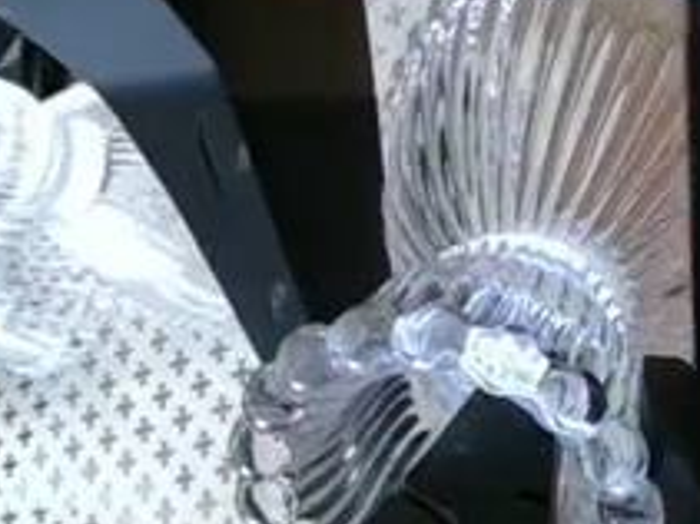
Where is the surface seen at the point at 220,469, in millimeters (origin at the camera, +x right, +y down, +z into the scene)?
(-34, 57, 304)

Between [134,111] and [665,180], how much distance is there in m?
0.066

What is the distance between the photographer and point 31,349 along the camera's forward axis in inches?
14.35

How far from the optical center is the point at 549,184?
0.125m

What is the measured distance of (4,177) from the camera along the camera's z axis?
274mm

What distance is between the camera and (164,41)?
129 millimetres

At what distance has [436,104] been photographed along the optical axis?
0.137 m

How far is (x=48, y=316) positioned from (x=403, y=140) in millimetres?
239

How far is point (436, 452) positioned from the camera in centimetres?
8.2

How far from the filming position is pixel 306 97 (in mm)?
143

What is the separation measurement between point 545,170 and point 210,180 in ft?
0.138

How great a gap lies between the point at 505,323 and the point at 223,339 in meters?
0.216

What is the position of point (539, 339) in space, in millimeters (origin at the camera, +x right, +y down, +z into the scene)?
(18, 7, 101)

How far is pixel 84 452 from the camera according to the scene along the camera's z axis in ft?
1.133

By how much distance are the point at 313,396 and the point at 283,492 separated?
0.035 ft

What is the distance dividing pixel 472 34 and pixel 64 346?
0.255 m

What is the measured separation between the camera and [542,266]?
0.115 metres

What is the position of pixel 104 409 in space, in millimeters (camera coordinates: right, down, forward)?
(-74, 45, 343)
